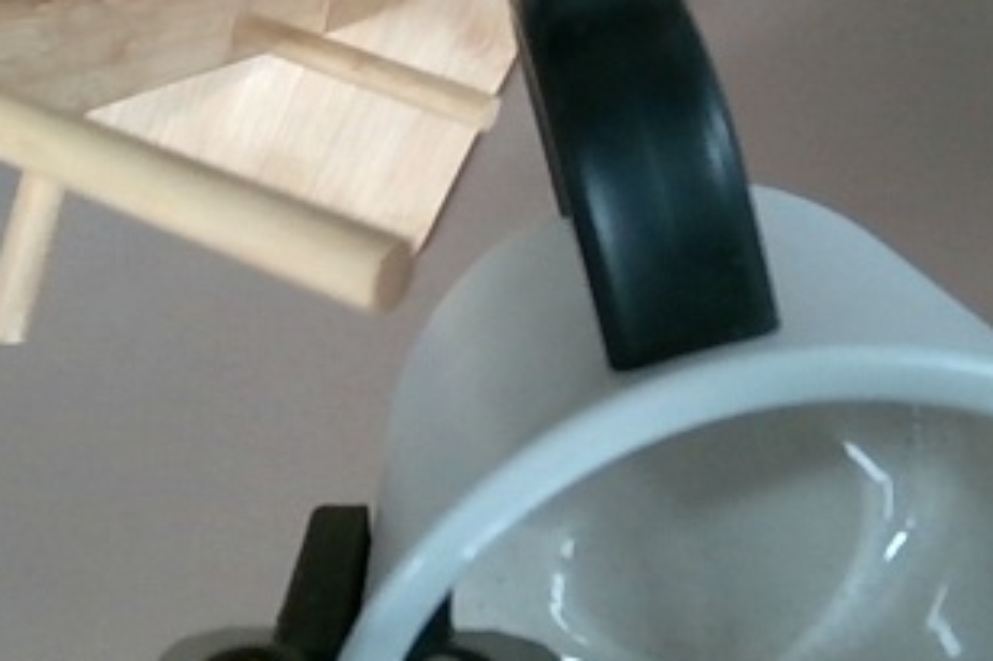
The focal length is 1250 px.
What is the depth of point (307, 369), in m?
0.51
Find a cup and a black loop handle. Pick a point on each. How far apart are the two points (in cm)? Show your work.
Cup: at (649, 346), depth ≈ 11.3 cm
Black loop handle: at (633, 120), depth ≈ 11.1 cm
Difference in the image plane ≈ 2.0 cm
Depth difference = 11.3 - 11.1 = 0.2 cm
Straight-line distance = √(difference in the image plane² + depth difference²) = √(2.0² + 0.2²) = 2.0 cm
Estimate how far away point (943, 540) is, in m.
0.18
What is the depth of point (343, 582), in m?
0.14
